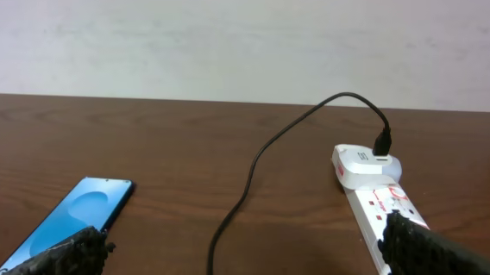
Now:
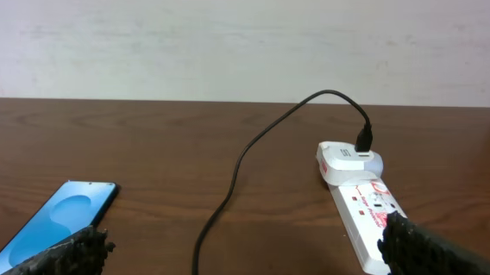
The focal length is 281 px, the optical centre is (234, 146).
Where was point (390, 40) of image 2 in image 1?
[410, 42]
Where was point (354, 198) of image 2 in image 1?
[372, 203]
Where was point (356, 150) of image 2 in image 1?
[374, 154]
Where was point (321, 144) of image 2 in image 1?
[337, 147]
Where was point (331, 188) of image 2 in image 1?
[347, 191]
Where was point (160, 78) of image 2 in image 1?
[176, 78]
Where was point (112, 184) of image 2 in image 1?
[128, 182]
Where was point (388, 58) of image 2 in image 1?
[407, 60]
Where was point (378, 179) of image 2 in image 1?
[396, 184]
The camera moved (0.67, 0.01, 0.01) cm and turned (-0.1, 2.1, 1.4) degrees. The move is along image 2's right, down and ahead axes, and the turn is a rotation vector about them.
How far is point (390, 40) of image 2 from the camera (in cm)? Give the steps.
In image 1: (410, 42)
Lens distortion: small
Corrected for the turn = (410, 42) rotated by (0.1, -2.1, -1.4) degrees = (394, 40)
Disparity in x = 394 - 390 = 4 px, too small to triangulate
Depth by eye: about 54.8 cm
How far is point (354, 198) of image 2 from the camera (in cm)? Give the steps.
In image 1: (372, 203)
Lens distortion: small
Corrected for the turn = (372, 203) rotated by (0.1, -2.1, -1.4) degrees = (361, 198)
Disparity in x = 361 - 354 = 7 px, too small to triangulate
Depth by eye: about 32.1 cm
